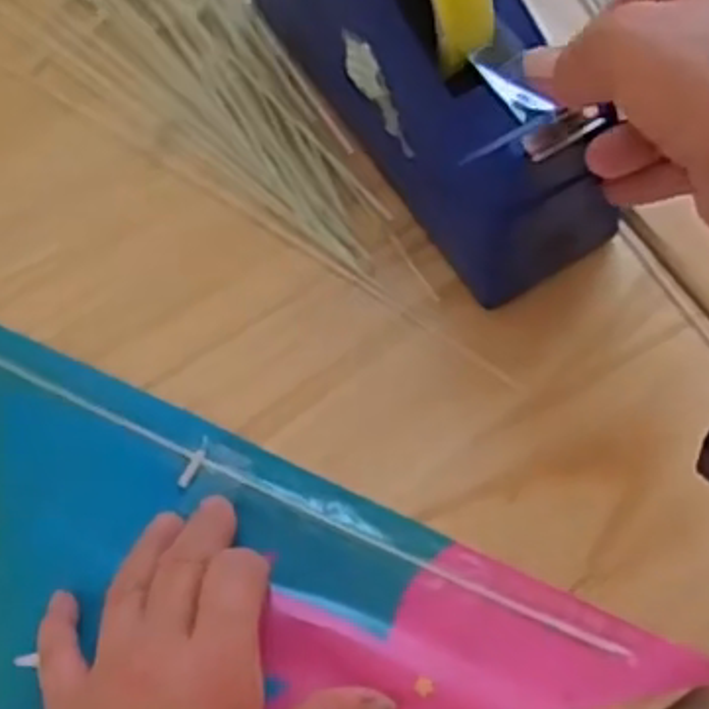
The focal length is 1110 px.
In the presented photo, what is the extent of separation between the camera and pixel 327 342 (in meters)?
0.481

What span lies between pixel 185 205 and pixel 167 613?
0.666ft

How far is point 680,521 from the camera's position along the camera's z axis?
43.9 cm

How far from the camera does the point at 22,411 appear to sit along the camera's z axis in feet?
1.565

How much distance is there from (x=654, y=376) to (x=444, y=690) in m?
0.158

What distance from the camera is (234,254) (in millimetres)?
502

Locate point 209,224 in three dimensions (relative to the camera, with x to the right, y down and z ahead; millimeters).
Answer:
(-65, -57, 508)

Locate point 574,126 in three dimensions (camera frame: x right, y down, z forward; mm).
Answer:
(80, -82, 413)

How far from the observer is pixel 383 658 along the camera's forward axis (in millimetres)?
426

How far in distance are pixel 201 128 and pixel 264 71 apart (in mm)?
40

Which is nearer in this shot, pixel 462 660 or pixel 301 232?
pixel 462 660

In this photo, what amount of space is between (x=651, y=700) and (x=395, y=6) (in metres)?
0.283

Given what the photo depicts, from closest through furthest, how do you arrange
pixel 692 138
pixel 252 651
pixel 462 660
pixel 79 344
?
1. pixel 692 138
2. pixel 252 651
3. pixel 462 660
4. pixel 79 344

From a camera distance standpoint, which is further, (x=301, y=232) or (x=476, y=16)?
(x=301, y=232)

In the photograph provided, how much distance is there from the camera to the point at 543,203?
0.435 m

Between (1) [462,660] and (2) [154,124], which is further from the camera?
(2) [154,124]

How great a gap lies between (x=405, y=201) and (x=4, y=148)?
7.46 inches

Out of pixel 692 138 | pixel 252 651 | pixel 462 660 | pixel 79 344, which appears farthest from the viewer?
pixel 79 344

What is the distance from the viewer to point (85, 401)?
0.477 meters

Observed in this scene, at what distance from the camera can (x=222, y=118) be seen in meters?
0.521

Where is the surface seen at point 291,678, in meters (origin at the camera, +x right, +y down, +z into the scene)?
(-0.025, 0.127, 0.425)

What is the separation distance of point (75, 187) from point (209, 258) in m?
0.073

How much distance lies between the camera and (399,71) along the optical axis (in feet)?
1.465
